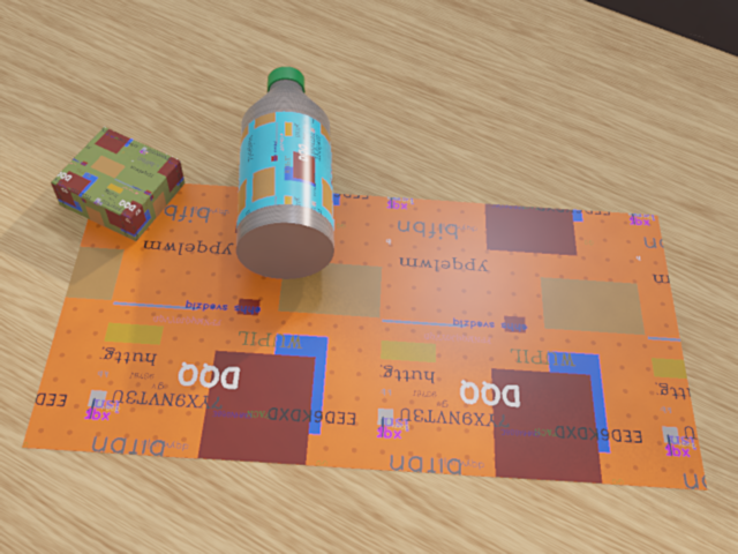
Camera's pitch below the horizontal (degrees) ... 56
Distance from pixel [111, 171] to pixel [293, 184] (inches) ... 5.8
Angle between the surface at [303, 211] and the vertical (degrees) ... 67
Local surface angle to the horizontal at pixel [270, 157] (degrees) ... 17
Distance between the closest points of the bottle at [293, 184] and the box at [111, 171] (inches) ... 1.8
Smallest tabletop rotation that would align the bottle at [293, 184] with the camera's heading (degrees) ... 7
